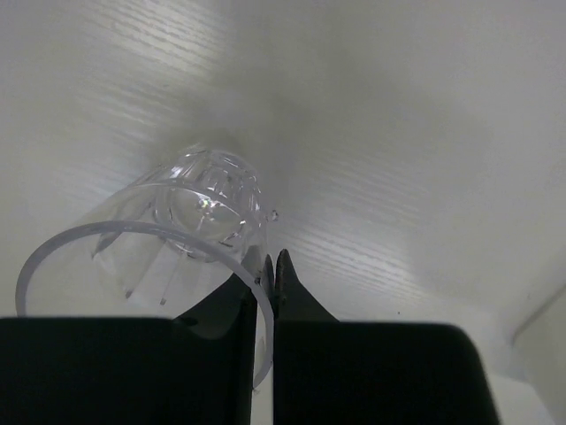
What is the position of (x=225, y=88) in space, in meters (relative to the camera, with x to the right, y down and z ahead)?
(-0.027, -0.060, 0.164)

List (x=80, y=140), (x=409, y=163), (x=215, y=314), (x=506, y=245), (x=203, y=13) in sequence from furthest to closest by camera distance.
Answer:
1. (x=506, y=245)
2. (x=409, y=163)
3. (x=80, y=140)
4. (x=203, y=13)
5. (x=215, y=314)

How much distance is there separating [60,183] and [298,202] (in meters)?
0.126

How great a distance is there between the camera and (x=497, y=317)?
0.869ft

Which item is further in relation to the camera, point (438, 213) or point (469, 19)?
point (438, 213)

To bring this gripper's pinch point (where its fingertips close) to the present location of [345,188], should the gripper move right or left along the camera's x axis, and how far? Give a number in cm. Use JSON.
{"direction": "right", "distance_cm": 4.1}

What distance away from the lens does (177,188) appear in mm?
185

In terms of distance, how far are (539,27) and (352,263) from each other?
155mm

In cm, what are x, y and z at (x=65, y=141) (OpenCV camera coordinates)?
(-10.6, -3.6, 16.8)

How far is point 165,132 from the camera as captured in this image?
0.171m

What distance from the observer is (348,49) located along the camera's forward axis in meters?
0.161

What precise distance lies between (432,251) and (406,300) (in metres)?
0.043

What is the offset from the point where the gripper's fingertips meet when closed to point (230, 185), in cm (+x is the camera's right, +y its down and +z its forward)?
(-2.2, -3.3, 3.8)

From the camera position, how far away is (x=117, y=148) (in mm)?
172

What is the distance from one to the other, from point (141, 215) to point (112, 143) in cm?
4.1

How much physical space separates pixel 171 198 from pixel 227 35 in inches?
3.41

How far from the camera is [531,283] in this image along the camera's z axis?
0.251 metres

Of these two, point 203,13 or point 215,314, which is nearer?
point 215,314

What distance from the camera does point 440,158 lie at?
0.194m

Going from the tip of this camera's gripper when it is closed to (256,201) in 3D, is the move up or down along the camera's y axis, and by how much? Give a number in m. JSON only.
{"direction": "up", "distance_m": 0.025}

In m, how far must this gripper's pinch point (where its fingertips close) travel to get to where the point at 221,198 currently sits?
0.055

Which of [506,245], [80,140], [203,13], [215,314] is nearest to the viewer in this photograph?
[215,314]

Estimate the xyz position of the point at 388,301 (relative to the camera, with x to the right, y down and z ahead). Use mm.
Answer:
(74, 60, 243)

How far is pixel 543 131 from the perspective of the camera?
7.55 inches

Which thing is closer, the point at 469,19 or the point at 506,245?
the point at 469,19

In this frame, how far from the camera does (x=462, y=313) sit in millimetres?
258

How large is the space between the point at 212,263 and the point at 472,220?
6.44 inches
